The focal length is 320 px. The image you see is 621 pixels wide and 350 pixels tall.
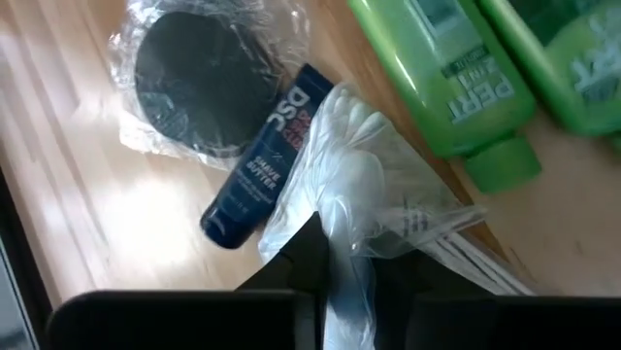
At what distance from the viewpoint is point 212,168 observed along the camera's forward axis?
0.20m

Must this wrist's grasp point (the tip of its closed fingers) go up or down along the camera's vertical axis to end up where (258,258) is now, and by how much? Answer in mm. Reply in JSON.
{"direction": "down", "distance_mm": 29}

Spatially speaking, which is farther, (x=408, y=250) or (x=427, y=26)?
(x=427, y=26)

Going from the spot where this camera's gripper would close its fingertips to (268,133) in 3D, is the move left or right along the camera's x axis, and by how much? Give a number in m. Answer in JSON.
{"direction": "left", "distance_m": 0.032}

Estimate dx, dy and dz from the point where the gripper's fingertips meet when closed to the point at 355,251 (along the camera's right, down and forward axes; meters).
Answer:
(0.001, 0.001, -0.025)

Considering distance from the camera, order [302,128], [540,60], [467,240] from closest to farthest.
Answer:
[540,60] → [467,240] → [302,128]

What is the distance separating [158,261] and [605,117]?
261 millimetres

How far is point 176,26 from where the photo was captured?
0.573 feet

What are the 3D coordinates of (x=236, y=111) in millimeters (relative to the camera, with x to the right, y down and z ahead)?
(-42, -36, 171)

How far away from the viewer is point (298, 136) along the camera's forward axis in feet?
0.51

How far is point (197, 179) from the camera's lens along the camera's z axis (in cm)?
20.8

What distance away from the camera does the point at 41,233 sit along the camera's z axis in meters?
0.33

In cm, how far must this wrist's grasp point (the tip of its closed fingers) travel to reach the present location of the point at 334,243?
2.4

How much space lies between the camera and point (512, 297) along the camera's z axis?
3.6 centimetres

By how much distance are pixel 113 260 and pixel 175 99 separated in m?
0.17

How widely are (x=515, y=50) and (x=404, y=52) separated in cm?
3.7

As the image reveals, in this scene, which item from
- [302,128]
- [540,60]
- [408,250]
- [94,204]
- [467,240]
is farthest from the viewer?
[94,204]

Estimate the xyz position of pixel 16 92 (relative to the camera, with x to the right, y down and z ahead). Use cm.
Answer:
(-31.0, -8.9, 32.6)

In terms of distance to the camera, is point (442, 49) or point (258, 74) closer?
point (442, 49)

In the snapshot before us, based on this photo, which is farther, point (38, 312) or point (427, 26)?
point (38, 312)

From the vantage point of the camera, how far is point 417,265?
0.223ft

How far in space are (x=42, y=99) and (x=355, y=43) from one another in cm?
32.1

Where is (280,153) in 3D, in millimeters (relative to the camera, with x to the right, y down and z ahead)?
(-16, -12, 155)

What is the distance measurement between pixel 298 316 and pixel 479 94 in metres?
0.10

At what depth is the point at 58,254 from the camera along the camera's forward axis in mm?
312

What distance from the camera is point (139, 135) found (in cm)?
21.3

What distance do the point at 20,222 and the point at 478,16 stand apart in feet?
1.52
